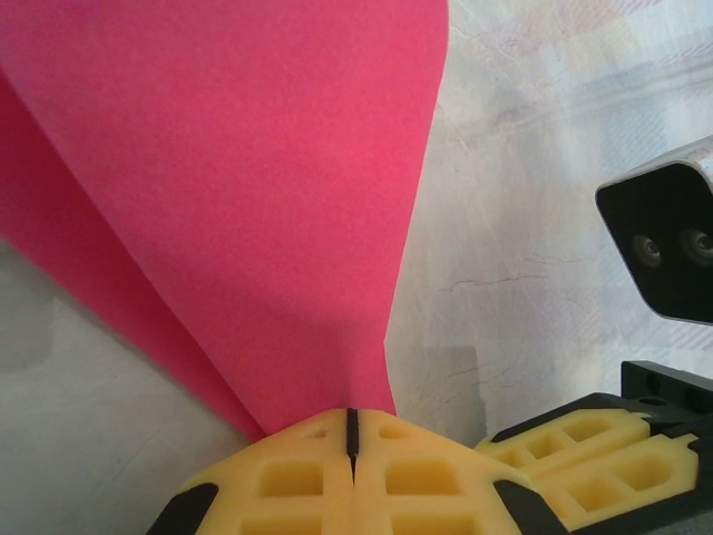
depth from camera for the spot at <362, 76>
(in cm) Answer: ~10.6 cm
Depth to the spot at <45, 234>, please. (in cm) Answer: ~6.3 cm
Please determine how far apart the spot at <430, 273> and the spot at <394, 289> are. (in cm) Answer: ~1.6 cm
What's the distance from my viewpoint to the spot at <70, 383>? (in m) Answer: ~0.064 m
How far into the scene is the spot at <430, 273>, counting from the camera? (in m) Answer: ~0.124 m
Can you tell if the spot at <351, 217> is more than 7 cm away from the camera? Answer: Yes
